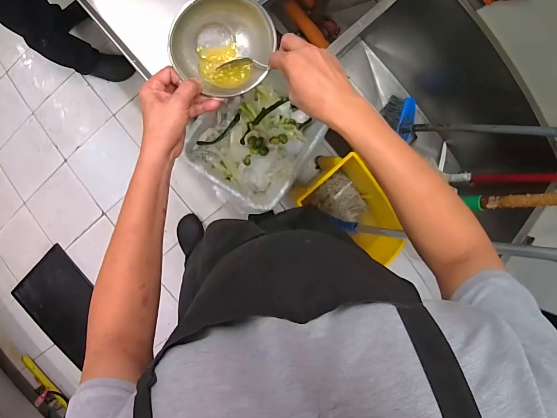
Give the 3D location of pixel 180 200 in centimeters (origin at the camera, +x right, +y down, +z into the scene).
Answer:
(-37.9, -3.3, 135.4)

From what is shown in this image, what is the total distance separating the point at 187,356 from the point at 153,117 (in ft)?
0.968

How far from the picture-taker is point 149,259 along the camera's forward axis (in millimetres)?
422

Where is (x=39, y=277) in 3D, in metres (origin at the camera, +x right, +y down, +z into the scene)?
(-1.019, 0.328, 1.291)

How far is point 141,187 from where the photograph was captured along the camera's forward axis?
1.387 feet

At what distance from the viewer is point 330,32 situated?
1189 millimetres

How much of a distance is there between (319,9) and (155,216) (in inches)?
38.98

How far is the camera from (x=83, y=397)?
281 mm

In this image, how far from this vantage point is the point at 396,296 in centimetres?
30.5

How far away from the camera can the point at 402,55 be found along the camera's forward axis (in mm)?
1043

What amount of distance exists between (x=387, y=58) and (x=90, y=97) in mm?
1159

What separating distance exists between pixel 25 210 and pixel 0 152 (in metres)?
0.296

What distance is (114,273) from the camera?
1.287ft

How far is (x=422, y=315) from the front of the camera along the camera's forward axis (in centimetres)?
27.5

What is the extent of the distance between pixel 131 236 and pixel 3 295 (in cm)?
137.5

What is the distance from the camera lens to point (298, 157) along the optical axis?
1028mm

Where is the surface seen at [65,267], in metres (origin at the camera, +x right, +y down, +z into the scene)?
(-0.873, 0.264, 1.298)
